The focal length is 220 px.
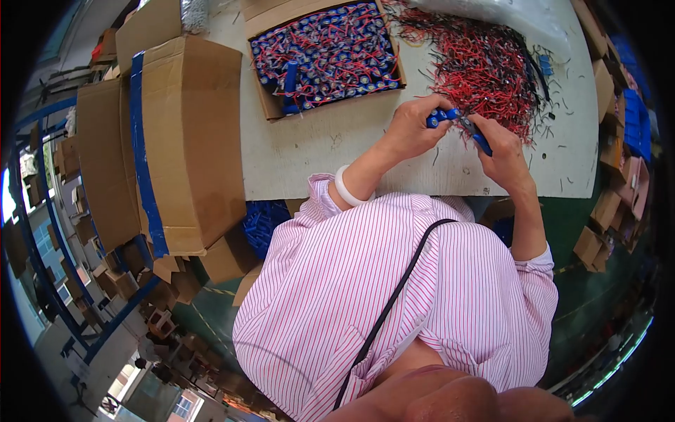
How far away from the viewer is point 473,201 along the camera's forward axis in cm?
46.1

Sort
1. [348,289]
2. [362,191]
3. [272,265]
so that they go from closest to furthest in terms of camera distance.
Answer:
[348,289] < [272,265] < [362,191]

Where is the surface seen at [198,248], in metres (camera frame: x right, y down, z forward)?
(-0.225, 0.063, 0.298)

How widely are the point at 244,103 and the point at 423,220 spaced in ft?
1.22

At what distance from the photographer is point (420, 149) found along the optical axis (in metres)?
0.27

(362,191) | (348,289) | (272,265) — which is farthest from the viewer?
(362,191)

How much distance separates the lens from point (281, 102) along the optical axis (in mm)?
336

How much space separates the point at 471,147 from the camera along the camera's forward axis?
1.040ft

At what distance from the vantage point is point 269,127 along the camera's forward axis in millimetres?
367

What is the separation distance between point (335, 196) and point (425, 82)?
0.24 m

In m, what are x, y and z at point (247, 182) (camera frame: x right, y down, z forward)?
(-0.186, -0.057, 0.420)

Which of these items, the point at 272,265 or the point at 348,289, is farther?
the point at 272,265

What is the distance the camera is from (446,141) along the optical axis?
0.33m

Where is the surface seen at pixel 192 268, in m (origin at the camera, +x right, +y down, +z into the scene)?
(-1.565, 0.627, 1.896)

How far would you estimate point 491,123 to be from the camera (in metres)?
0.23

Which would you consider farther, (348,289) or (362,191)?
(362,191)

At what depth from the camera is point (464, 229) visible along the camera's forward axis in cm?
23.1

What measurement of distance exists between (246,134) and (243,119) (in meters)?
0.03

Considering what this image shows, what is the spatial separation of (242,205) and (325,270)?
0.28 meters

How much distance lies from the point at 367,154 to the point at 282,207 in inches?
17.74

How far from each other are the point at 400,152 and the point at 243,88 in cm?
31.2

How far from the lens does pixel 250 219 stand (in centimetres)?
74.7
